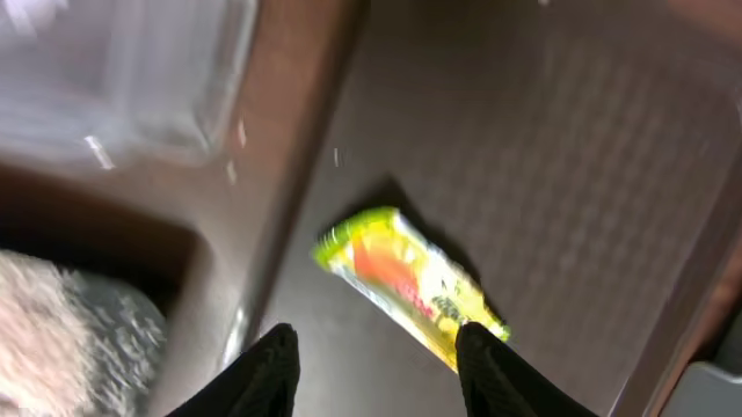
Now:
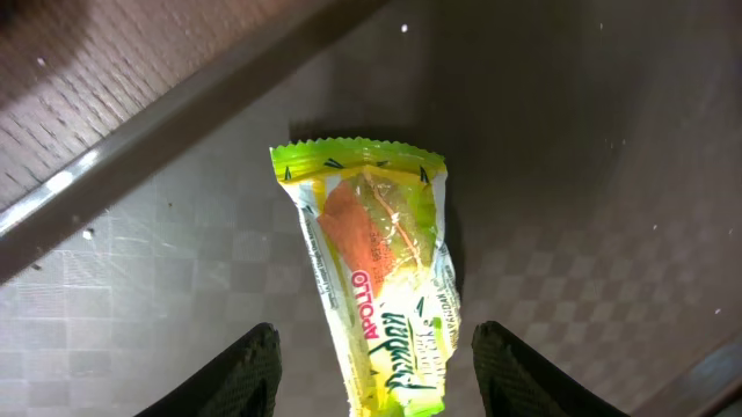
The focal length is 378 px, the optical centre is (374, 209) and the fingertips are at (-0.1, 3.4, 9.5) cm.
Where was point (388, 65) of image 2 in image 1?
[339, 180]
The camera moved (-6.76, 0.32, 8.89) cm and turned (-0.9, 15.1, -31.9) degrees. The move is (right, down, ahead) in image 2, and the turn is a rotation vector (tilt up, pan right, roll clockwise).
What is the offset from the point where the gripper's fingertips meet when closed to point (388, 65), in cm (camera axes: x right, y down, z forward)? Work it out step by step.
Match in image 1: (339, 180)
Lens distortion: small
Corrected for the turn = (339, 180) rotated by (0.9, -15.1, 31.9) degrees = (263, 130)
Disparity in x = 263 − 388 = -125 px
Pixels from centre = 263 − 374 = -111 px
Depth = (focal length × move right − pixels from centre × move ahead) ÷ disparity = (378 × (-6.76) − (-111) × 8.89) ÷ (-125) = (-2555.28 − (-986.79)) ÷ (-125) = -1568.49 ÷ (-125) = 12.5 cm
Right of the camera = (x − centre x) × depth ÷ focal length = (388 − 374) × 12.5 ÷ 378 = 0.5 cm
Down from the camera = (y − centre y) × depth ÷ focal length = (65 − 209) × 12.5 ÷ 378 = -4.8 cm
From the fingertips = (right, down, depth) − fingertips = (0.5, -4.8, 12.5) − (-0.1, 3.4, 9.5) = (0.6, -8.2, 3.0) cm
Between the fingers? no
